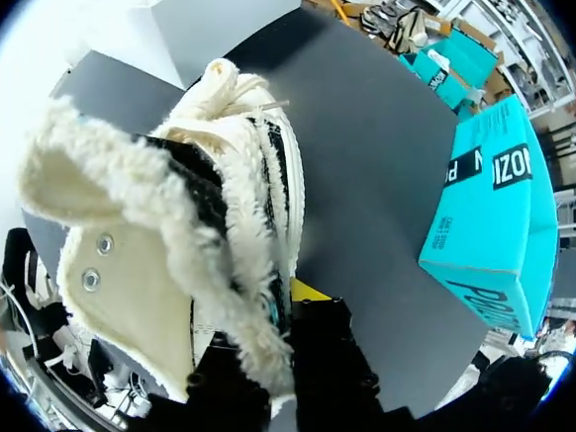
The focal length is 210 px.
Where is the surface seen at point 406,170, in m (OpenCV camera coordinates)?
(0.162, -0.060, 0.246)

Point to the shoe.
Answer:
(165, 217)

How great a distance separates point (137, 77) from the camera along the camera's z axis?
0.663 ft

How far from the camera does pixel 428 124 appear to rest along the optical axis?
10.22 inches

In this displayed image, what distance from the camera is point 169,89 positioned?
8.27 inches

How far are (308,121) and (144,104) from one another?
228mm

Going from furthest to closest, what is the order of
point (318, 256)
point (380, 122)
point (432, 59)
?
point (432, 59)
point (380, 122)
point (318, 256)

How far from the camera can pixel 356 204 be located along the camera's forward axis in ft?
0.766

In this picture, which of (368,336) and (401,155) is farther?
(401,155)

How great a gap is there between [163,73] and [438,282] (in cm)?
49.0

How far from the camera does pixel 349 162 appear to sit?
0.773ft

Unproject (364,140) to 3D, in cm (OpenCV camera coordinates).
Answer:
(9.8, -9.5, 24.0)

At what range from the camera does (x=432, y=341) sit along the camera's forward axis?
240 mm

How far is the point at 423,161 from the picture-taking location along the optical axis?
0.826 ft

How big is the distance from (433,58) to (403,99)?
90.9 centimetres

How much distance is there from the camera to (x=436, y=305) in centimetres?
24.3

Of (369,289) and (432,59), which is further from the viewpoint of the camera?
(432,59)

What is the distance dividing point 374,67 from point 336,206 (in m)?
0.247
